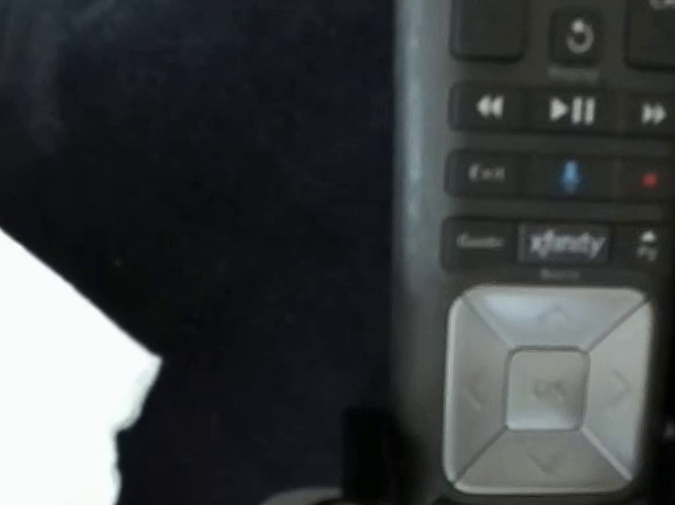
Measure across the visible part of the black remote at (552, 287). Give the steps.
Real size ~ 4.3 cm
Edge pixels: (394, 287), (674, 288)
Size in pixels = sqrt((674 - 394)**2 + (288 - 287)**2) = 280 px
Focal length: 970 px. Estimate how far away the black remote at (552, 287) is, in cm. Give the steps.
Distance from the camera = focal length * real size / size in pixels = 970 * 4.3 / 280 = 14.9 cm
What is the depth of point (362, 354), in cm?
16.8
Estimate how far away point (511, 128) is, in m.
0.142
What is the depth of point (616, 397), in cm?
15.3
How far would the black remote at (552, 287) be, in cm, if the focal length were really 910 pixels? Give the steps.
Distance from the camera = focal length * real size / size in pixels = 910 * 4.3 / 280 = 14.0 cm
